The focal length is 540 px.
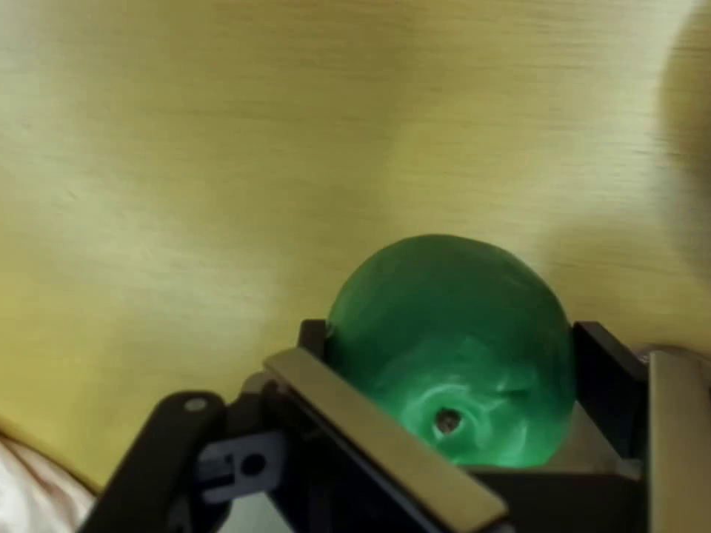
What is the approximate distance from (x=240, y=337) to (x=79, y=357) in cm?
11.6

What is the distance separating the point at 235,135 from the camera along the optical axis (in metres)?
0.275

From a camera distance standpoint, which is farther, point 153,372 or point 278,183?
point 153,372

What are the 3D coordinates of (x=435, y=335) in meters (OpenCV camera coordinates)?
(0.019, 0.017, 0.132)

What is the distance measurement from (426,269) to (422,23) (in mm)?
148

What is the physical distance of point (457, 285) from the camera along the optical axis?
0.137m

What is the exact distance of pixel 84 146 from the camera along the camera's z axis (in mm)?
286

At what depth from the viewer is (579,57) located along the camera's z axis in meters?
0.243

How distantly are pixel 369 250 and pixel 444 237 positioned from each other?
0.489 feet

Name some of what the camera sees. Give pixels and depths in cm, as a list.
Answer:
- green toy fruit (443, 312): 13.3 cm

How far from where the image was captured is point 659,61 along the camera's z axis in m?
0.241

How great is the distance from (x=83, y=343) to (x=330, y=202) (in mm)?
200

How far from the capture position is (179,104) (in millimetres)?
269

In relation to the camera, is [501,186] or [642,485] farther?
[501,186]

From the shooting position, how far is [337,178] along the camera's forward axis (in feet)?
0.927

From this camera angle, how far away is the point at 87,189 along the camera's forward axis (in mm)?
298

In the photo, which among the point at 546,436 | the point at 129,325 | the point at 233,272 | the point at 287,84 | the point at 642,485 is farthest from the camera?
the point at 129,325

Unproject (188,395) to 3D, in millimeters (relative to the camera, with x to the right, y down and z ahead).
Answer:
(-34, 26, 110)
